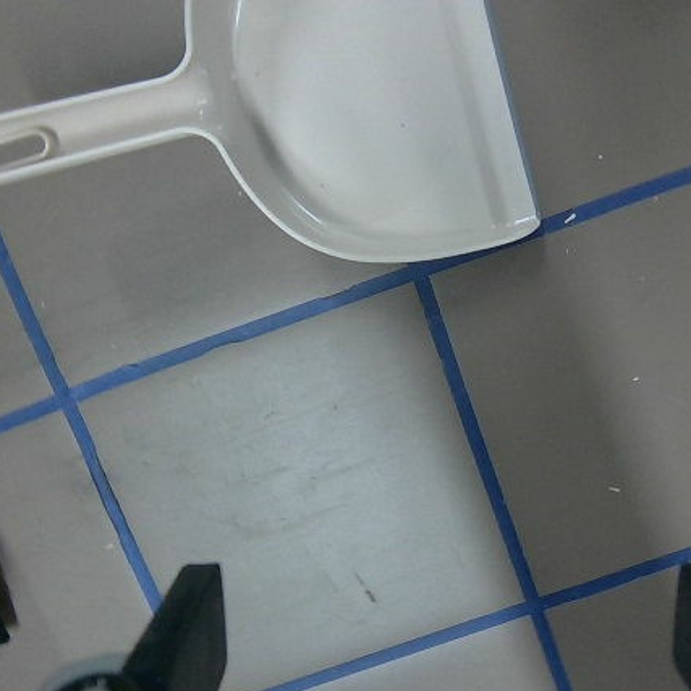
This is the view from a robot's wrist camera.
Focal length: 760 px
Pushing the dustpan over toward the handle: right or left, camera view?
left

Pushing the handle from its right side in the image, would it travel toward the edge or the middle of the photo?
the edge

